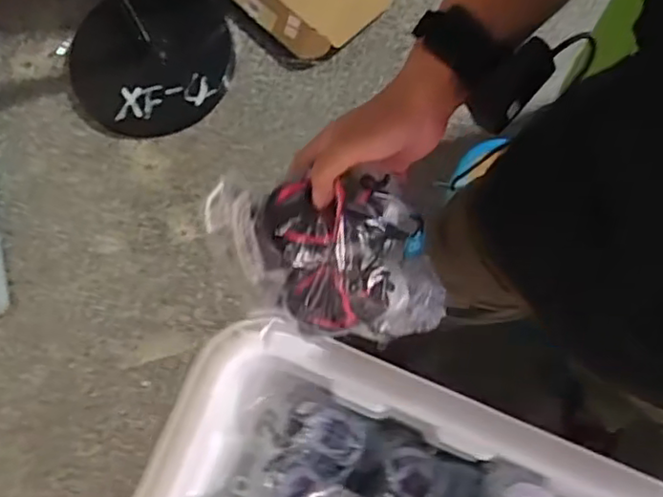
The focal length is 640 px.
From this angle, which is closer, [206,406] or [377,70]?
[206,406]

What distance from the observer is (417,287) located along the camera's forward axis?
54.1 cm

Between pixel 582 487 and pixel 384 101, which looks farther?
pixel 582 487

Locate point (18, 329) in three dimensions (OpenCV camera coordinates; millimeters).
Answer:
(-756, 195, 1554)

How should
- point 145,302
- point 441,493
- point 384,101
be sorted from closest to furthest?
1. point 384,101
2. point 441,493
3. point 145,302

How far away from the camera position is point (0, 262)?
1.565 m

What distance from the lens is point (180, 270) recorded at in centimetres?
157.2

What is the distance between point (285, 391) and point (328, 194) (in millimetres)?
546

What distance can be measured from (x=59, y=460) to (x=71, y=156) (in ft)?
2.462

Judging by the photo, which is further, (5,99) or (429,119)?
(5,99)

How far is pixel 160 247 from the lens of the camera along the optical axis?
1.594 meters

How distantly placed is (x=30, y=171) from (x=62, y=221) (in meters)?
0.184

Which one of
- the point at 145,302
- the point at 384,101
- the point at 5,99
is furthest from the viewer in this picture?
the point at 5,99

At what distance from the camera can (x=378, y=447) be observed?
916 millimetres

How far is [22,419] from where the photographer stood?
149.3 centimetres

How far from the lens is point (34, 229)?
1.598 meters

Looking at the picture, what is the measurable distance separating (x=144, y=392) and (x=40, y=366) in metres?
0.265

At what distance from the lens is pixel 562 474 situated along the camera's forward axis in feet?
2.549

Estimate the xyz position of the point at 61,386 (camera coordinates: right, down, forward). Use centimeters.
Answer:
(-63.5, 32.5, 151.4)

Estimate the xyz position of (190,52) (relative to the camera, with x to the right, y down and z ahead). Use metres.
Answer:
(-0.379, -0.528, 1.728)

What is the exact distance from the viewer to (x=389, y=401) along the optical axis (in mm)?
802

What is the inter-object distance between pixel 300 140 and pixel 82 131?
574mm

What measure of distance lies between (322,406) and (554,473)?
0.338 meters
